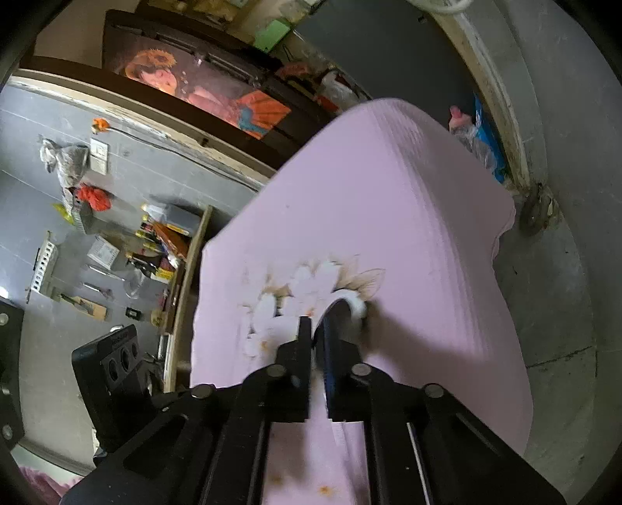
**Question:** Check whether the distance from the camera to the spot at pixel x=481, y=366 is below 50 mm.
**Answer:** no

**Question:** Check whether the distance from the camera to the spot at pixel x=282, y=119 is below 600 mm.
**Answer:** no

**Question:** Check whether the distance from the camera to the spot at pixel x=380, y=265 is below 78 mm.
**Answer:** no

**Question:** Check whether the distance from the camera to the spot at pixel x=151, y=151 is below 260 mm.
**Answer:** no

**Question:** Check whether the distance from the camera to the spot at pixel x=412, y=206 is below 80 mm.
**Answer:** no

**Question:** Check whether the distance from the camera to the spot at pixel x=270, y=89 is below 530 mm.
**Answer:** no

**Question:** Give me the range from the camera to the spot at pixel x=171, y=288. Use millimeters.
**Answer:** 724

**Question:** What distance is there between the spot at pixel x=270, y=89 and the spot at pixel x=481, y=366 in millimeters?
**Answer:** 1464

